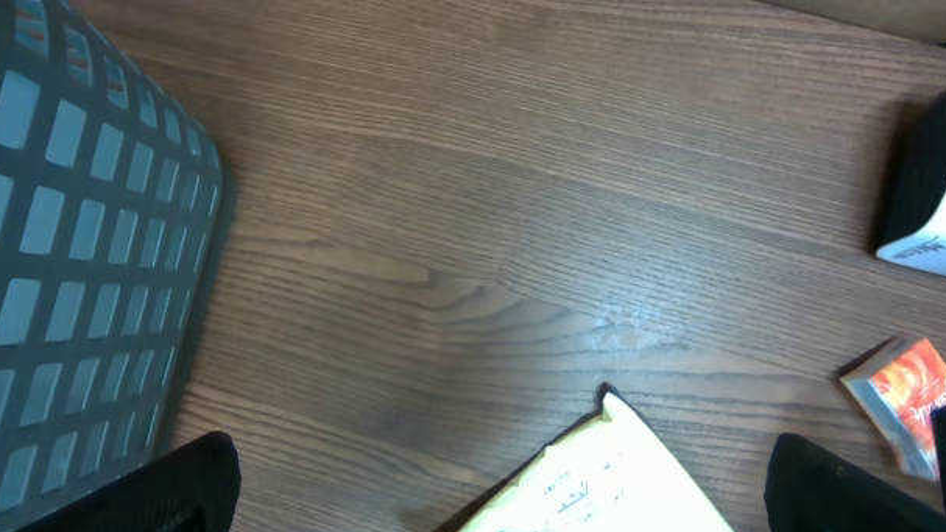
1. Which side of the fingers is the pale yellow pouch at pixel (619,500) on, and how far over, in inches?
3.1 in right.
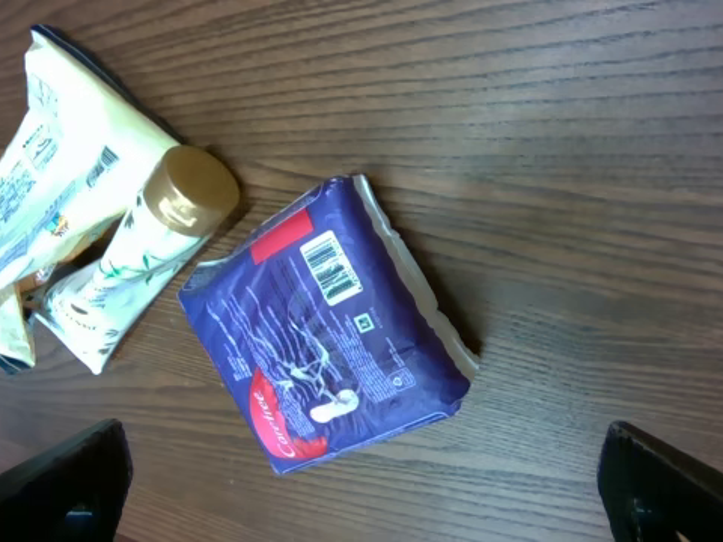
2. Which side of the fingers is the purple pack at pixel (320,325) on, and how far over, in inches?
0.8 in left.
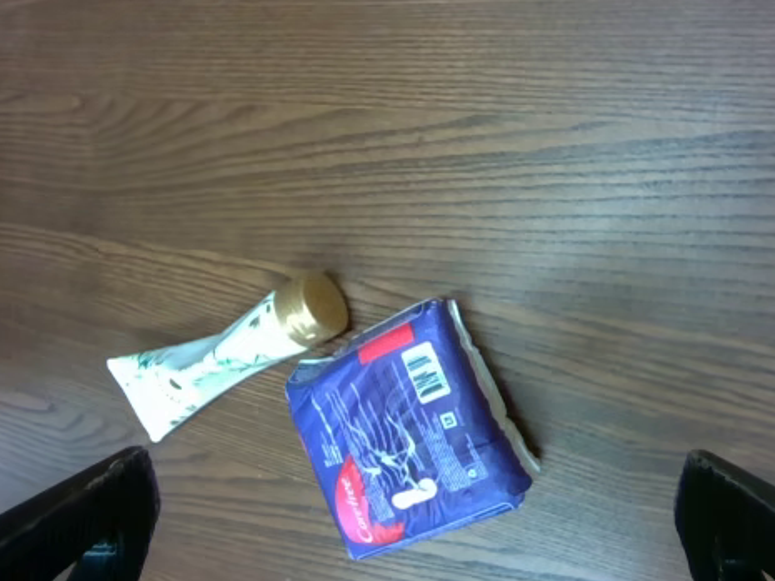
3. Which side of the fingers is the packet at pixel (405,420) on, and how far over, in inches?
0.2 in left.
